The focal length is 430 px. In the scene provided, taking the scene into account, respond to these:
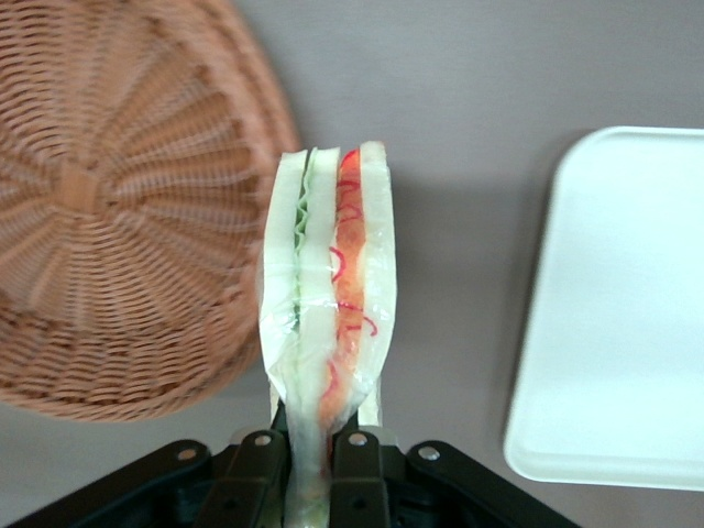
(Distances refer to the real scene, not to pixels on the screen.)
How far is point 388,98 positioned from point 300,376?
0.187 metres

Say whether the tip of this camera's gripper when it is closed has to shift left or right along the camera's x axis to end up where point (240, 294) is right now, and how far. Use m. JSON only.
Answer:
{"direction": "left", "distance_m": 0.063}

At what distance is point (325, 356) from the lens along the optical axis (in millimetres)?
138

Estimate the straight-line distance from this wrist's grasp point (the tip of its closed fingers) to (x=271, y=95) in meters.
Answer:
0.144

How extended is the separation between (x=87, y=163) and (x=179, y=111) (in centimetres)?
6.9

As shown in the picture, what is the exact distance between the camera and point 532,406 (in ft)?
1.061

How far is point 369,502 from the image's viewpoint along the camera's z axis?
0.282 feet

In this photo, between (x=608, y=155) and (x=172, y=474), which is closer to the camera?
(x=172, y=474)

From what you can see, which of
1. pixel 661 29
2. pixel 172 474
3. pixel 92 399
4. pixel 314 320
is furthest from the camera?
pixel 92 399

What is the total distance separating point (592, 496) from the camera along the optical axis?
1.155ft

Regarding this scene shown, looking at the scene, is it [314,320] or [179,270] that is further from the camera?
[179,270]

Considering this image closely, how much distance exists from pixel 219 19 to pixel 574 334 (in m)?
0.292

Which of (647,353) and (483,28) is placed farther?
(647,353)

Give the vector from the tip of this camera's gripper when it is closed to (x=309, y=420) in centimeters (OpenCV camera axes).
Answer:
(-0.2, -0.6, -3.2)

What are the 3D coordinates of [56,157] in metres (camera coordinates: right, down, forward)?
(-0.184, -0.069, 0.261)

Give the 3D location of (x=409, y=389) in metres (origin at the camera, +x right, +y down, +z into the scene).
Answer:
(0.042, 0.092, 0.325)

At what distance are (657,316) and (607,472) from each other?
137 millimetres

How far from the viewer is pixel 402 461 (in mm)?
113

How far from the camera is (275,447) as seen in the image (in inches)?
4.49

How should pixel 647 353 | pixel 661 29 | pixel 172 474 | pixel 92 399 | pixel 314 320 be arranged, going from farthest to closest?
pixel 647 353 → pixel 92 399 → pixel 661 29 → pixel 314 320 → pixel 172 474

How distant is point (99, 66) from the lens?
0.797 ft

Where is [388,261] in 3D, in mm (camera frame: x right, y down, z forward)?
(12, -3, 152)

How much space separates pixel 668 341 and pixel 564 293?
0.282 feet

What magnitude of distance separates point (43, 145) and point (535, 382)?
366 mm

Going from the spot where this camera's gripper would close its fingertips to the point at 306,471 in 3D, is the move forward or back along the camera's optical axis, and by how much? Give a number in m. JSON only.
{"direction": "back", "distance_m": 0.036}

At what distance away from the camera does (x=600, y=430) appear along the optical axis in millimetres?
329

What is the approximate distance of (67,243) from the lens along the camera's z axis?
0.923ft
